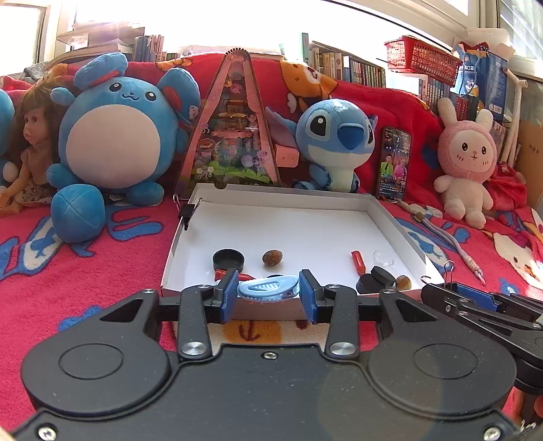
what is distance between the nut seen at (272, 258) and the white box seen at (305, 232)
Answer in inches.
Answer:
~3.7 inches
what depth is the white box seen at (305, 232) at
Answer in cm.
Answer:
~34.8 centimeters
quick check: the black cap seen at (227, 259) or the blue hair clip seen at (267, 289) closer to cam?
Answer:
the blue hair clip
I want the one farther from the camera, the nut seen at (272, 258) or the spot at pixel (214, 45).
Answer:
the spot at pixel (214, 45)
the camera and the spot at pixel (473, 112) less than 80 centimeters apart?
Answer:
yes
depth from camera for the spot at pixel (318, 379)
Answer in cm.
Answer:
~4.9 centimeters
